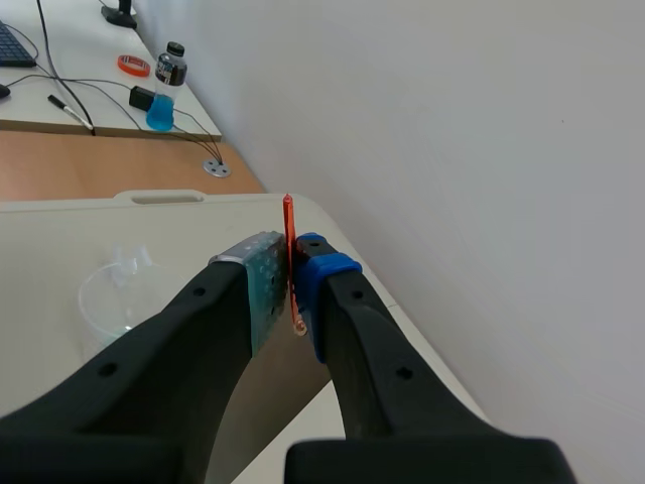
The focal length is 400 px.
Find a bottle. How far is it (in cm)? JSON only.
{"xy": [171, 70], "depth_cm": 95.0}
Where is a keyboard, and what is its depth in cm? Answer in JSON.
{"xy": [14, 55], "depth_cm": 96.5}
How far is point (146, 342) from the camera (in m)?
0.070
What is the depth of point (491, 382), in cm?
68.3
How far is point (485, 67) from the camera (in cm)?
62.5
